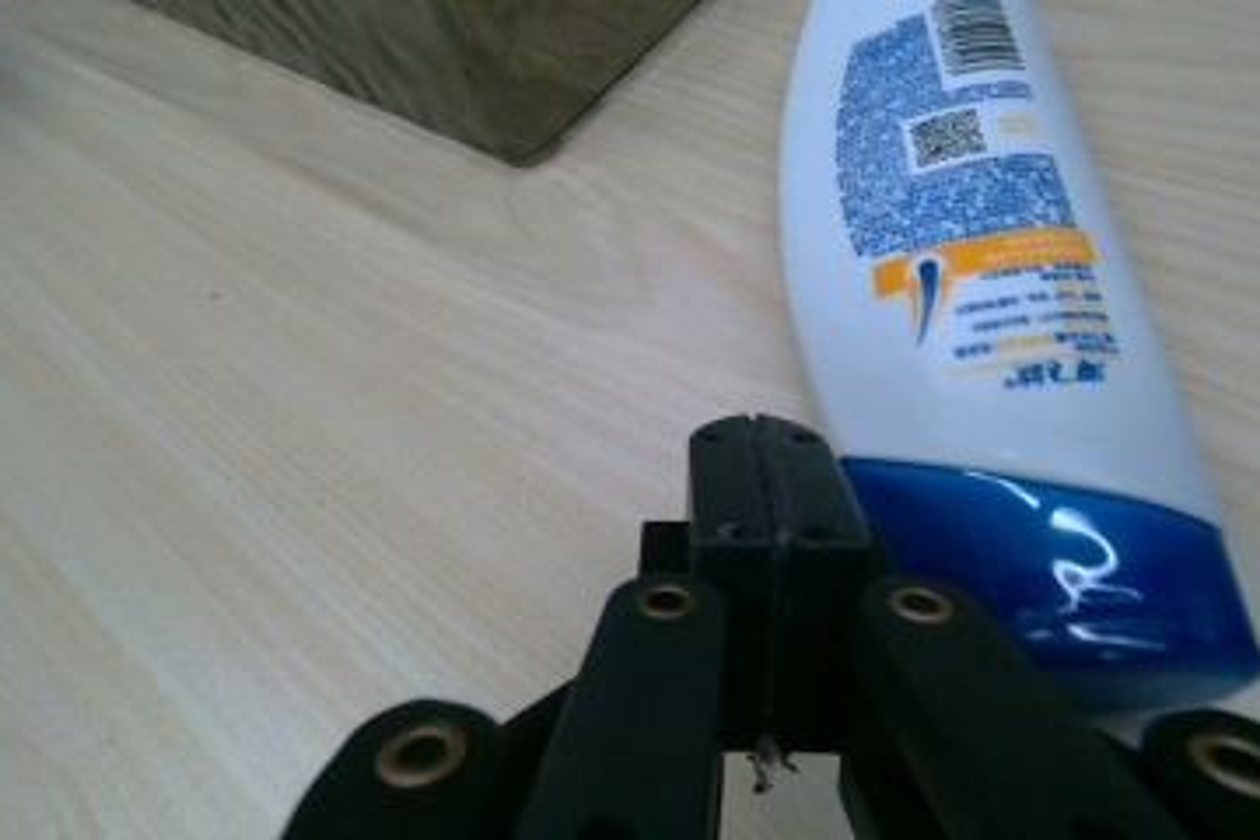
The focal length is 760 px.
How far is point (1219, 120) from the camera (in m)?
0.178
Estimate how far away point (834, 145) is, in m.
0.155
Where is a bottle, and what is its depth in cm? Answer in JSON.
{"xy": [992, 383], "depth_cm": 11.6}
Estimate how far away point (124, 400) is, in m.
0.197
